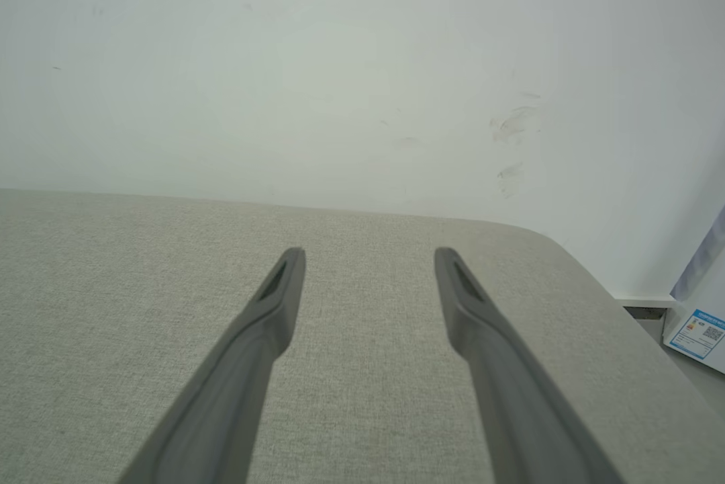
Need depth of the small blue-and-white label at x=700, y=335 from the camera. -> 65.7cm
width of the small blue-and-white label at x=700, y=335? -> 9.8cm
